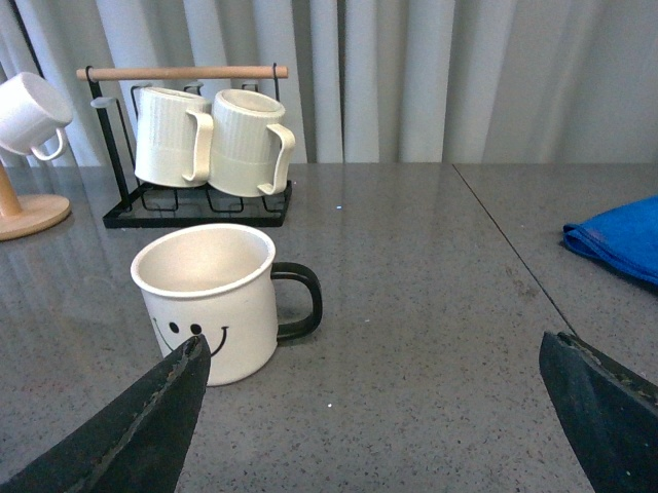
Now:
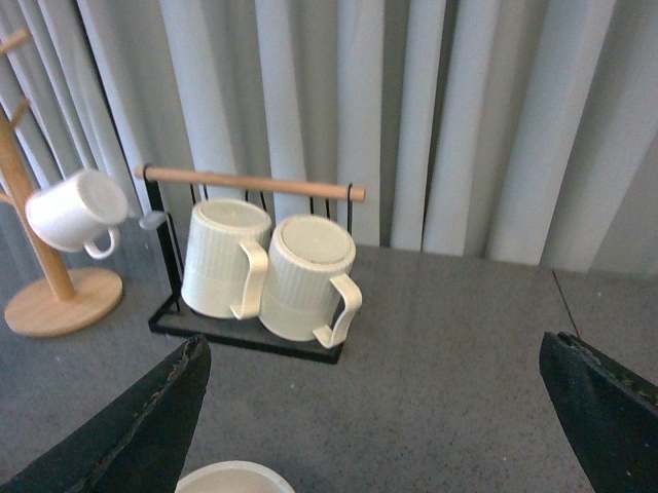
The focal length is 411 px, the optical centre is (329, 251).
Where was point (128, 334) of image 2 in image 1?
[84, 231]
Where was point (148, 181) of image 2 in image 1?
[91, 81]
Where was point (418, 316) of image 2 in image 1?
[347, 196]
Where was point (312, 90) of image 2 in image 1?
[231, 19]
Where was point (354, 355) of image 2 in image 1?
[295, 221]
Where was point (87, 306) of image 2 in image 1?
[38, 216]
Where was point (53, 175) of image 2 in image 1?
out of view
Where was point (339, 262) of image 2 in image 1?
[273, 112]
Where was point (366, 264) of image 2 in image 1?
[298, 173]
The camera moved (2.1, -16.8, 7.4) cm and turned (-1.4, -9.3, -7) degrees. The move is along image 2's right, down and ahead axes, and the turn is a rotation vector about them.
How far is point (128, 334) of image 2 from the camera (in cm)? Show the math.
Same point in image 1: (84, 231)
Lens distortion: small
Corrected for the turn = (84, 231) rotated by (1.4, 9.3, 7) degrees = (171, 199)
Disparity in y = 199 − 334 = -135 px
Pixels from centre = 199 − 251 = -52 px
Depth = (focal length × move down − pixels from centre × move ahead) ÷ disparity = (411 × (-16.8) − (-52) × 7.4) ÷ (-135) = (-6904.8 − (-384.8)) ÷ (-135) = -6520 ÷ (-135) = 48.3 cm
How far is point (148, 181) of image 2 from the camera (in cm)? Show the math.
Same point in image 1: (91, 81)
Lens distortion: small
Corrected for the turn = (91, 81) rotated by (1.4, 9.3, 7) degrees = (192, 59)
Disparity in y = 59 − 181 = -122 px
Pixels from centre = 59 − 251 = -192 px
Depth = (focal length × move down − pixels from centre × move ahead) ÷ disparity = (411 × (-16.8) − (-192) × 7.4) ÷ (-122) = (-6904.8 − (-1420.8)) ÷ (-122) = -5484 ÷ (-122) = 45.0 cm
